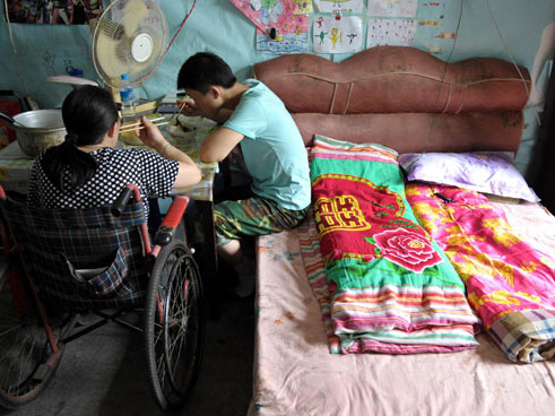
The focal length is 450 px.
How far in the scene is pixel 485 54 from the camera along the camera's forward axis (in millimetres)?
2636

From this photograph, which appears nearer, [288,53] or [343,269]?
[343,269]

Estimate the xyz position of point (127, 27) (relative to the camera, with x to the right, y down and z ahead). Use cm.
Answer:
(-65, -79, 198)

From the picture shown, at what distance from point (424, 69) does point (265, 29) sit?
94 centimetres

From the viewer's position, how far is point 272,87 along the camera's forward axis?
2.50 meters

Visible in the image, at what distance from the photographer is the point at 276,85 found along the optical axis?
2.49 metres

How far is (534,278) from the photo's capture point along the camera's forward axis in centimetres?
165

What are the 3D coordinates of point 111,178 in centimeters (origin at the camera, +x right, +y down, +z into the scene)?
(-50, -9, 139)

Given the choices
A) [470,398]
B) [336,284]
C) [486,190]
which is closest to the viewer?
[470,398]

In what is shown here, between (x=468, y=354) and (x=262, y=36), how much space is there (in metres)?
1.94

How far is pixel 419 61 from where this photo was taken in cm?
255

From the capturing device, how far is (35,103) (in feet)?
8.42

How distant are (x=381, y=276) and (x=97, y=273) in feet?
3.11

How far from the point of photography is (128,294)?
1.46 metres

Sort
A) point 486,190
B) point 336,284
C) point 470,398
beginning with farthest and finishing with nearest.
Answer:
point 486,190 > point 336,284 > point 470,398

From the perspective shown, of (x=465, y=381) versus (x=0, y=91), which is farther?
(x=0, y=91)

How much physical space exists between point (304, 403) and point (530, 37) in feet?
8.15

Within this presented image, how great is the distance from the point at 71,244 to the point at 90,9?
5.29 ft

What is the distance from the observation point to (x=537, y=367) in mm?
1367

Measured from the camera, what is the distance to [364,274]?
5.26 ft

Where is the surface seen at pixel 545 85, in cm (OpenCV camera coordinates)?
(164, -75, 268)

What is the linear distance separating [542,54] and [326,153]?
1.46 metres

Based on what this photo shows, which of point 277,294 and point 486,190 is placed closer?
point 277,294
